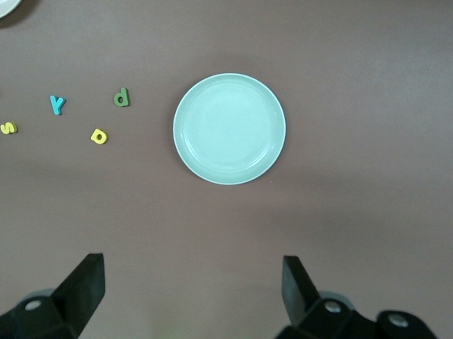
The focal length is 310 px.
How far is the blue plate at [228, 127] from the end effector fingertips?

Distance is 40.9 centimetres.

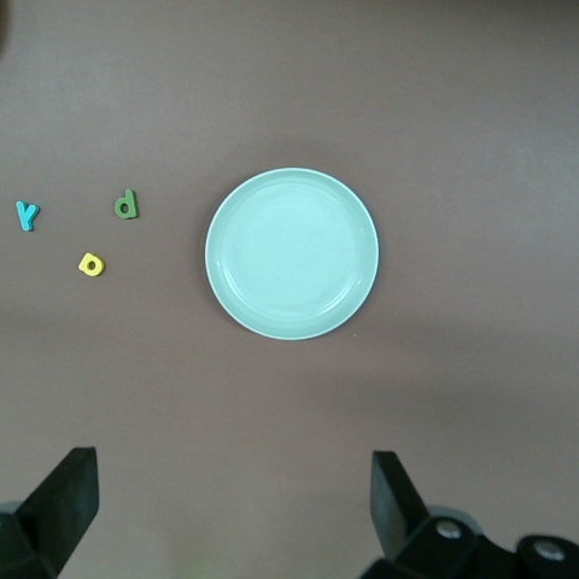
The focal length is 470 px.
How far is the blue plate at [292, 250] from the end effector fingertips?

Distance is 40.8 centimetres.

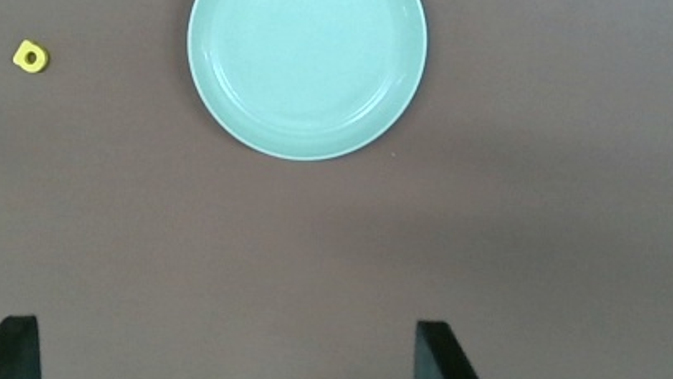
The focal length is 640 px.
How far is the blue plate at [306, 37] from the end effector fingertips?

Distance is 40.7 centimetres.

